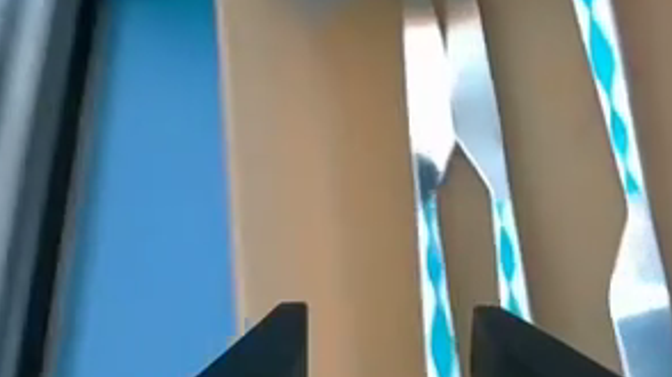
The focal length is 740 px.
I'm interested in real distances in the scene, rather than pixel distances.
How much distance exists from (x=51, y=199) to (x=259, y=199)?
0.15 metres

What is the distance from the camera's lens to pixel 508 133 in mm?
274

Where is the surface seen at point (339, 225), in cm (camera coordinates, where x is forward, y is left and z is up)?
(28.9, -0.1, -1.4)

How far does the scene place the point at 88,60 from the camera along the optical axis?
1.214 feet

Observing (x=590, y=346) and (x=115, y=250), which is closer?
(x=590, y=346)

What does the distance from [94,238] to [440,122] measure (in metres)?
0.17

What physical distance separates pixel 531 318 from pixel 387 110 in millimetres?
99

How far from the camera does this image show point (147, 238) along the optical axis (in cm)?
32.6

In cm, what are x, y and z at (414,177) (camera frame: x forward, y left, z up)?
(28.3, -3.0, 0.4)

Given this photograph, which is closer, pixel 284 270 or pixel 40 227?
pixel 284 270

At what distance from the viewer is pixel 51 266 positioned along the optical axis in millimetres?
337

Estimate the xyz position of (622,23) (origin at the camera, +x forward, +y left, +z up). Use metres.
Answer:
(0.269, -0.103, 0.059)

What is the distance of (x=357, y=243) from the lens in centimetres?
28.4

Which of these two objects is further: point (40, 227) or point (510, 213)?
point (40, 227)

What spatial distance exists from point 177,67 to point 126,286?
4.12 inches

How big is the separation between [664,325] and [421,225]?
88 millimetres

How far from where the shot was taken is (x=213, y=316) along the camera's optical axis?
0.30 meters

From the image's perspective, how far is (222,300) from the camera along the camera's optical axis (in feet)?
0.99

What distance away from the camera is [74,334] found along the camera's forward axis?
326 mm

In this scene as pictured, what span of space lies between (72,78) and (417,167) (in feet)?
0.60

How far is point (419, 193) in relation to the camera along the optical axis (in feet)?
0.92

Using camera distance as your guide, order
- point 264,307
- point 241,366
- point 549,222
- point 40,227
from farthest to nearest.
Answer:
1. point 40,227
2. point 549,222
3. point 264,307
4. point 241,366

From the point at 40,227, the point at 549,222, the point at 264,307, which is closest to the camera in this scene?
the point at 264,307
